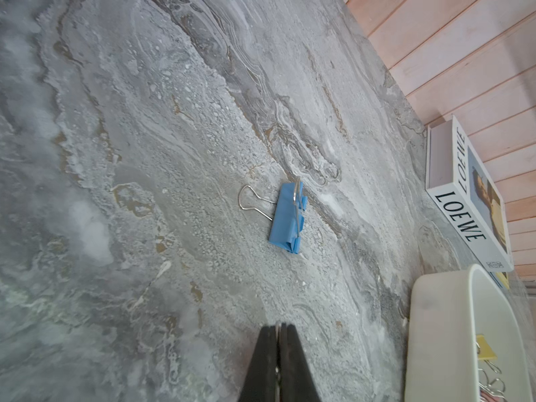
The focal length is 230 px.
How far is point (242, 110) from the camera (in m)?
0.191
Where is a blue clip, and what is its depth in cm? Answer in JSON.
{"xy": [286, 229], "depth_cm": 16.9}
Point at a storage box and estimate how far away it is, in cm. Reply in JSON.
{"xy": [461, 187], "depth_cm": 36.0}
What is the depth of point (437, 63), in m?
0.403
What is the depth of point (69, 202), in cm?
11.3
